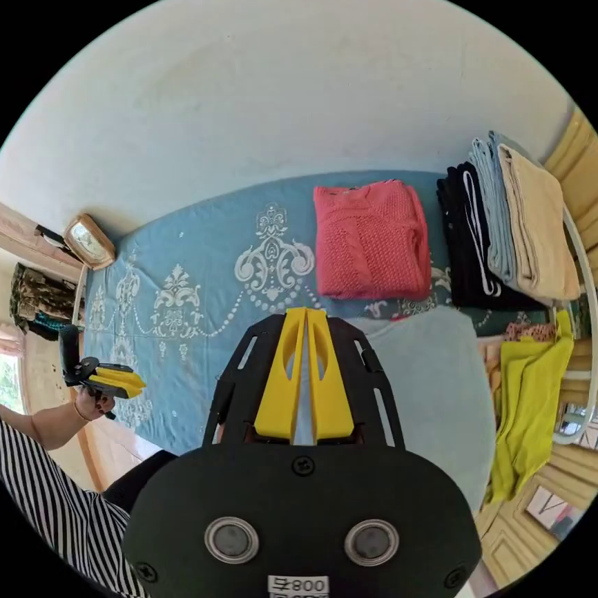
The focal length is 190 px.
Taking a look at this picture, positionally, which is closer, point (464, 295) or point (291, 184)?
point (464, 295)

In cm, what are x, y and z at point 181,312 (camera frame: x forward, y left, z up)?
(65.8, 44.8, -4.3)

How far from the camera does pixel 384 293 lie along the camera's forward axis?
438 mm

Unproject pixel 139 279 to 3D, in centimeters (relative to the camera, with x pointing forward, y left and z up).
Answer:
(76.9, 78.5, 11.4)

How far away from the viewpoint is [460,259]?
0.395 m

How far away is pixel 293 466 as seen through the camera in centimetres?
4.1

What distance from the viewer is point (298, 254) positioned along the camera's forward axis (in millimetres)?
592

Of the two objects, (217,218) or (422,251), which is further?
(217,218)

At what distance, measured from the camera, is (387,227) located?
1.367 ft

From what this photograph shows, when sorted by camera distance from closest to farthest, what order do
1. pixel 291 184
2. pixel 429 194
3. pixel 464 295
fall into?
pixel 464 295, pixel 429 194, pixel 291 184

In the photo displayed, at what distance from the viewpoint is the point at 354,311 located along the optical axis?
0.508 meters

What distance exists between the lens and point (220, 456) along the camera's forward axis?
0.138ft

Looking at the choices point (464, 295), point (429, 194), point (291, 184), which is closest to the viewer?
point (464, 295)

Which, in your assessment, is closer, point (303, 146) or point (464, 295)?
point (464, 295)

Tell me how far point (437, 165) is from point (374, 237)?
1.752 feet

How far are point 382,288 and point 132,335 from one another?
102.7 cm

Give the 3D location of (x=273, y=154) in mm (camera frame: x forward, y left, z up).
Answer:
(595, 96, 526)

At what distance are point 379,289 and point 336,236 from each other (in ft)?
0.541

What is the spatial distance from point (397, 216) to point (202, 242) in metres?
0.684

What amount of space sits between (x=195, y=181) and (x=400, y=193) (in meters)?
0.772

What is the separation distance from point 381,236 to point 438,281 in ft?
0.776

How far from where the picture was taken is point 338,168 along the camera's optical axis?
0.647 metres

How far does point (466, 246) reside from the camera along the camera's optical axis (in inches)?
14.76
